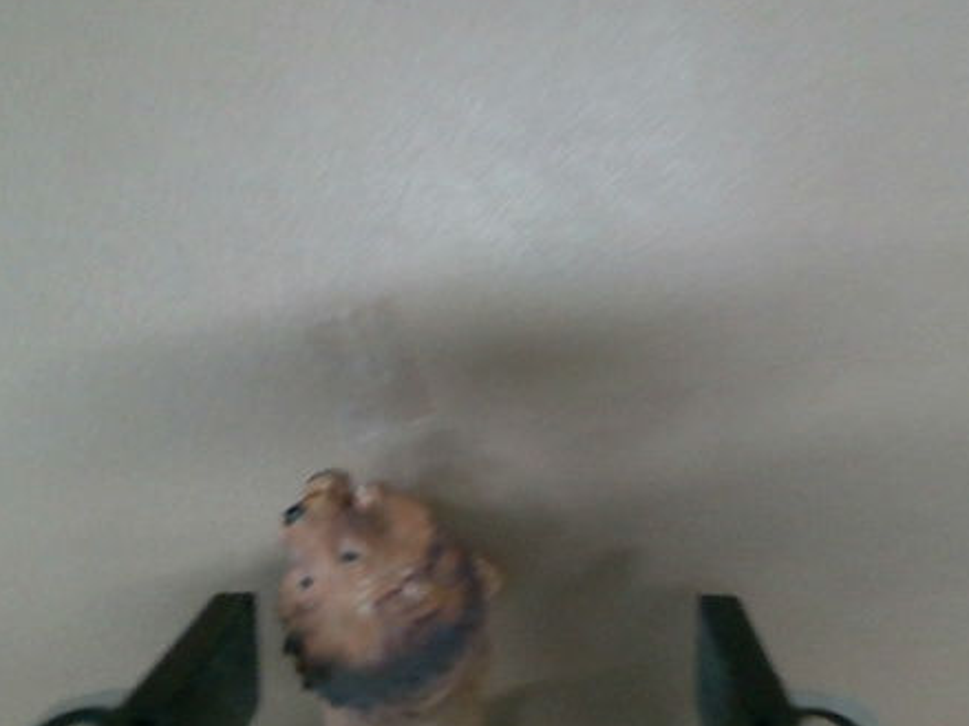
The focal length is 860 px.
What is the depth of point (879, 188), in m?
0.201
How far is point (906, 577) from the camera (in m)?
0.206
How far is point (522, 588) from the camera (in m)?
0.204
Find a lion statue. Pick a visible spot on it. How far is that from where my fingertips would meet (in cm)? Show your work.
Where the fingertips would meet: at (478, 624), depth: about 16.4 cm
Lion statue: at (385, 634), depth: about 13.6 cm
Forward = object depth - fingertip depth = 13.6 - 16.4 = -2.8 cm
Right of the fingertips: about -1.3 cm
Down from the fingertips: about -0.9 cm
Straight-line distance = sqrt(forward^2 + right^2 + down^2) = sqrt((-2.8)^2 + (-1.3)^2 + (-0.9)^2) = 3.2 cm
